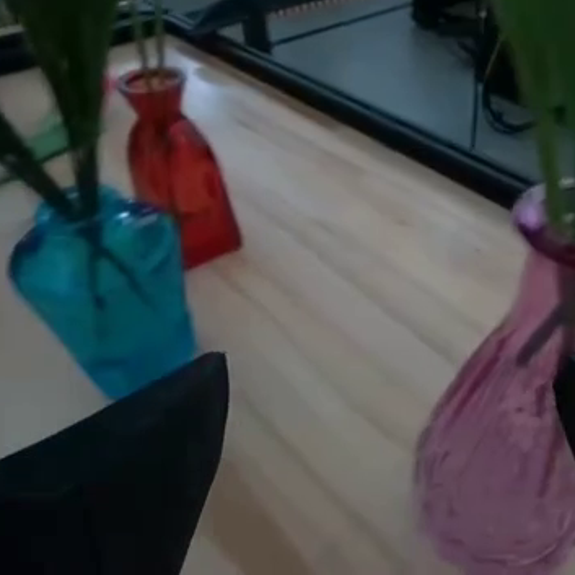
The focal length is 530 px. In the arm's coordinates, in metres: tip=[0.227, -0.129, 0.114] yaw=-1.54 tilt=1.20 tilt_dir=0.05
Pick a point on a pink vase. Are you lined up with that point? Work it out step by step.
Pink vase: pixel (515, 414)
Going straight down, the gripper lands: below the picture
Offset right in the picture ≈ 0.036 m
Offset up in the picture ≈ 0.019 m
Picture right, in the arm's axes = (cos(yaw), sin(yaw)) = (cos(-1.54), sin(-1.54)) = (0.031, -1.000)
Picture up, in the arm's axes = (-sin(yaw), cos(yaw)) = (1.000, 0.031)
Move = offset right · picture right + offset up · picture up = 0.036 · (0.031, -1.000) + 0.019 · (1.000, 0.031) = (0.020, -0.035) m
Target = tip + move = (0.227, -0.129) + (0.020, -0.035) = (0.247, -0.164) m
Distance to move = √(0.020² + (-0.035)²) = 0.040 m
Lined up (within 0.02 m)? 0.040 ≥ 0.02, so no
